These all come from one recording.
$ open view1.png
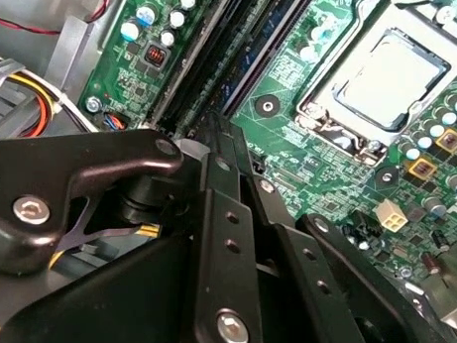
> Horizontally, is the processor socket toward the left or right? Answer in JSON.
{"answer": "right"}
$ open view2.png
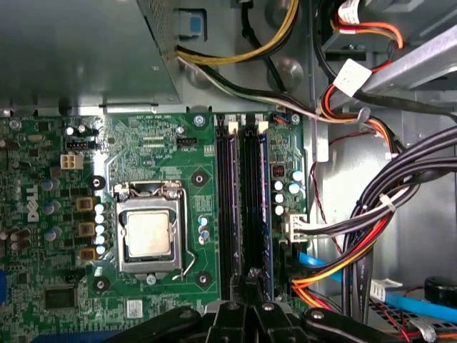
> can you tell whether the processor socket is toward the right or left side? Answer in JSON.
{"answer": "left"}
